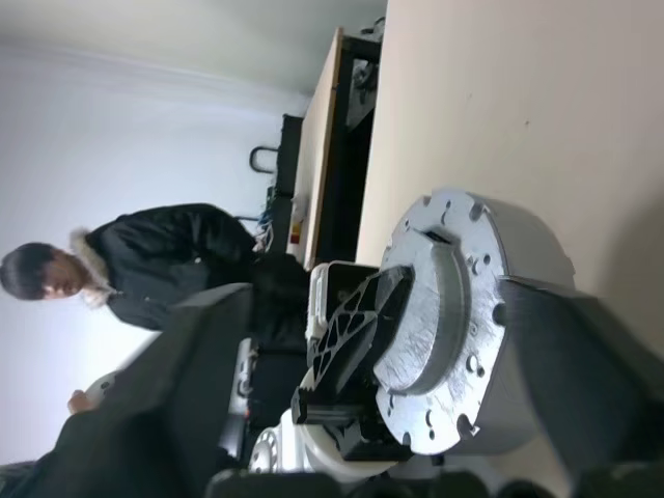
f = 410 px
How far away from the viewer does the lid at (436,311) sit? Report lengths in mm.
Looks like 127mm.
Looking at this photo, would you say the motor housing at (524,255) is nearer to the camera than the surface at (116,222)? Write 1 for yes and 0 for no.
1
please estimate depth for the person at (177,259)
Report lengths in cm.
Maybe 122.1cm.
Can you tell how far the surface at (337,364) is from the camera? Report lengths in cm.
It's roughly 17.2cm from the lens.
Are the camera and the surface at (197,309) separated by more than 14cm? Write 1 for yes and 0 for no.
0
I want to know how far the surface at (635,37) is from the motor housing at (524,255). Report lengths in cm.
Best guess: 13.8cm.
